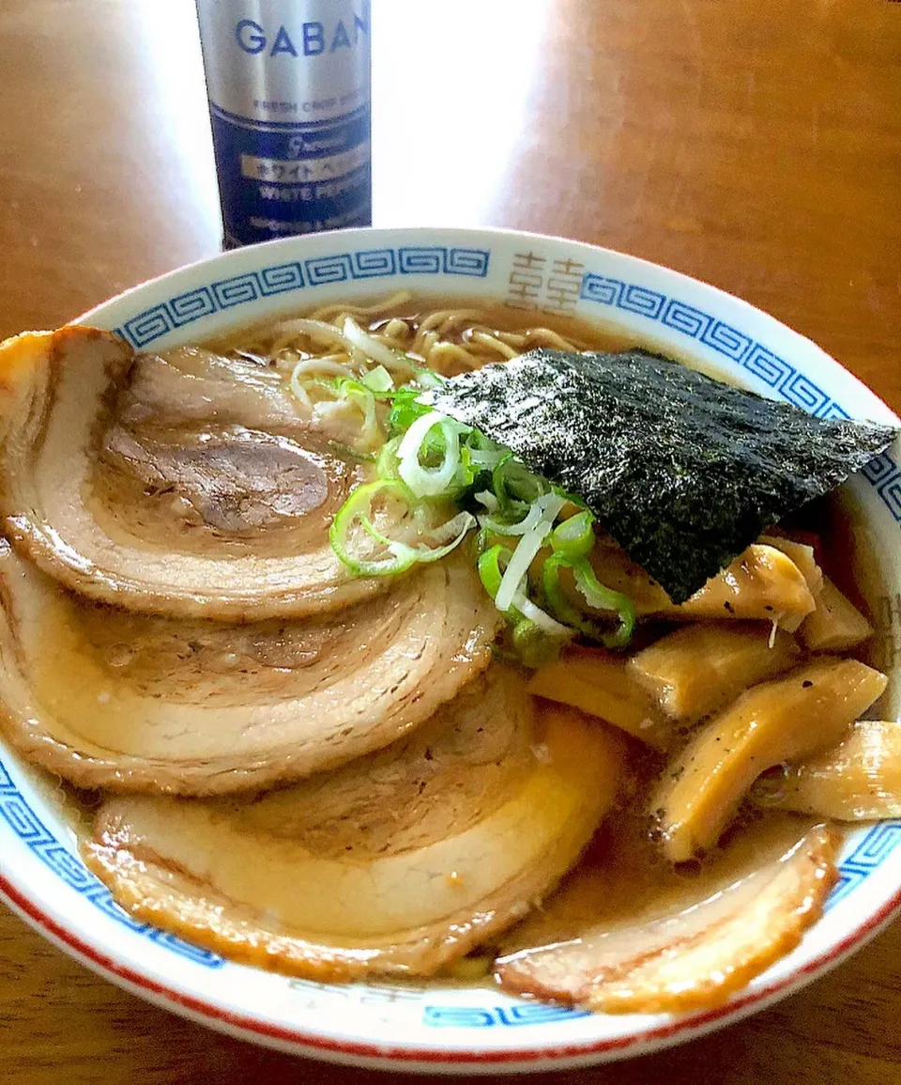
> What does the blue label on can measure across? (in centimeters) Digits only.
4.5
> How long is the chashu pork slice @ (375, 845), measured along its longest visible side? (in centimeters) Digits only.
11.1
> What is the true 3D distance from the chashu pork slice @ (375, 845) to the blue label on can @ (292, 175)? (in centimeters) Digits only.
21.0
